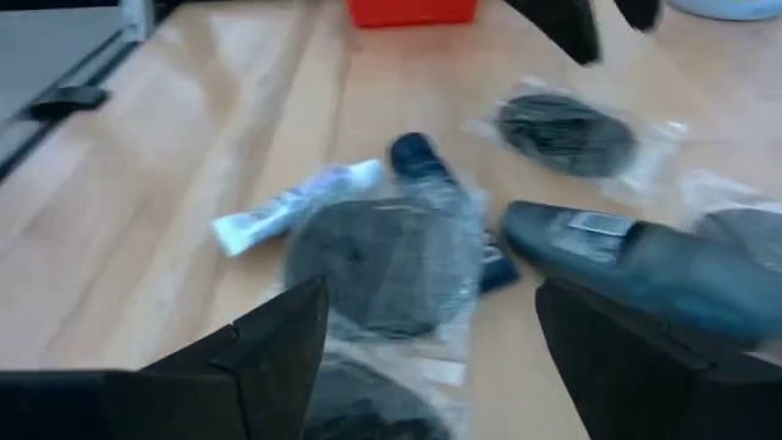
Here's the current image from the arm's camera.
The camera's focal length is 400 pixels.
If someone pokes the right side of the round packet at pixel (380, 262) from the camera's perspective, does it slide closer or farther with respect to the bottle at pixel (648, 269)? Farther.
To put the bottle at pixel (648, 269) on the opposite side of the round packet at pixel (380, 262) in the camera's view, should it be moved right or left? Left.
